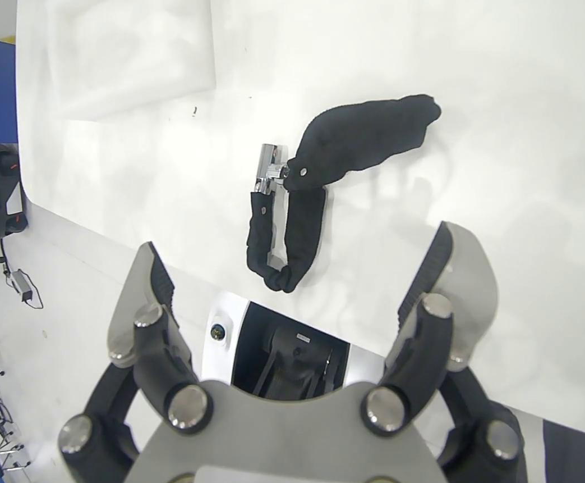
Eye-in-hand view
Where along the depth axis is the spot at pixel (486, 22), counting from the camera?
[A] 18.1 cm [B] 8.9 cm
A
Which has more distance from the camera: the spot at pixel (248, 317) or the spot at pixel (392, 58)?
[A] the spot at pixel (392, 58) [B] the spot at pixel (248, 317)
B
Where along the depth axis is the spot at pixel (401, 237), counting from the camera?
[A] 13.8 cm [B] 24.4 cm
B
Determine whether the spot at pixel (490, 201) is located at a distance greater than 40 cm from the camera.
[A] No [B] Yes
A
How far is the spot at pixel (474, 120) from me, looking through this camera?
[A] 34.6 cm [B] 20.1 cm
B
